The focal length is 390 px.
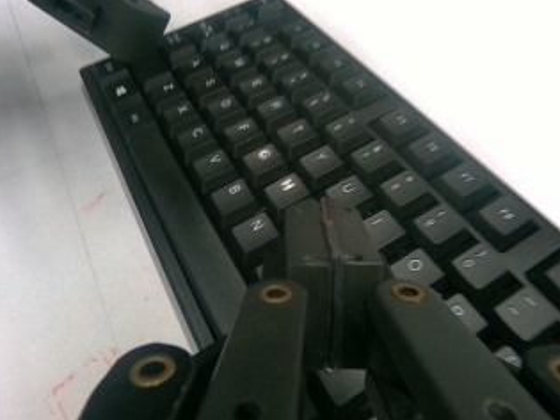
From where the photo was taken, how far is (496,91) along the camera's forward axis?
20.1 centimetres

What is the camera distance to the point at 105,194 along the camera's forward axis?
18.1 cm

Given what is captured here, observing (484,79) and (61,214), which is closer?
(61,214)

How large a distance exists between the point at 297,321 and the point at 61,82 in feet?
0.77

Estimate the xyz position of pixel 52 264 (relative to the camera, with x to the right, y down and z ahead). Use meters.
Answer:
(-0.095, 0.023, 0.162)

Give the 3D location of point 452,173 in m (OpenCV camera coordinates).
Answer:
(0.066, -0.014, 0.146)

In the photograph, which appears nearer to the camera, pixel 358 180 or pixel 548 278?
pixel 548 278

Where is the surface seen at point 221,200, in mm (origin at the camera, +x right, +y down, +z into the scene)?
(-23, -4, 150)

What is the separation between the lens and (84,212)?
0.577 feet

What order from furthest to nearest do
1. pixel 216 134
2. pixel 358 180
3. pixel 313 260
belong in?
pixel 216 134
pixel 358 180
pixel 313 260

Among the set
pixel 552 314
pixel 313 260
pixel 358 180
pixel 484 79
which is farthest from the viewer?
pixel 484 79

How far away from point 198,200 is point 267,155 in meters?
0.03

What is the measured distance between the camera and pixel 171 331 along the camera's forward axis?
14.3 cm

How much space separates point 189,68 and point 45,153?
0.09 metres

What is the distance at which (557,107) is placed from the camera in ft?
0.63

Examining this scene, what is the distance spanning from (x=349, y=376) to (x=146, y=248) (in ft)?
0.32

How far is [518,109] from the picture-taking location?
0.635 feet

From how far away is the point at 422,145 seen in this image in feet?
0.51

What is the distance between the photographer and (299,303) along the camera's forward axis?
68 mm

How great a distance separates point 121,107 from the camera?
0.614 feet

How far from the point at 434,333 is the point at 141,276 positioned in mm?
126

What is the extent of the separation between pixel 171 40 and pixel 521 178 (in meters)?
0.19

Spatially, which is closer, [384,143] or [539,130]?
[384,143]
